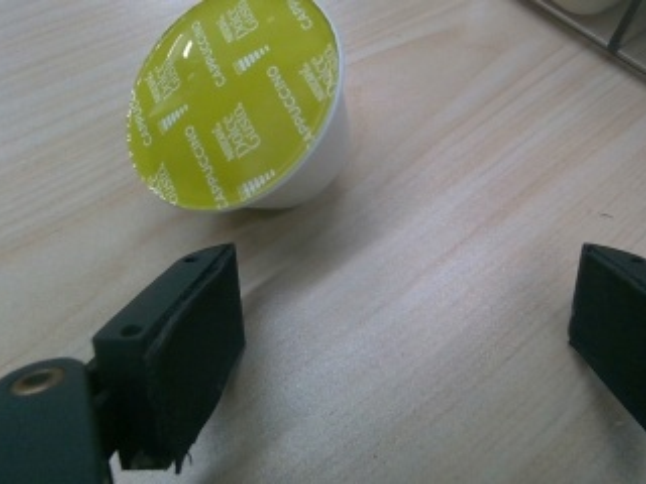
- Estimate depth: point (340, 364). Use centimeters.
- 10.4 centimeters
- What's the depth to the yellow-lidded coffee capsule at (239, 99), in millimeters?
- 98 millimeters
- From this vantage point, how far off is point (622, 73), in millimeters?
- 142 millimeters
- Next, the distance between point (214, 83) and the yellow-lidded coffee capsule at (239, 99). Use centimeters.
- 0.8 centimeters
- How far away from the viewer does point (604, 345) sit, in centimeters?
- 7.7 centimeters
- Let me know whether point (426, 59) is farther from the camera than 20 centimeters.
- no
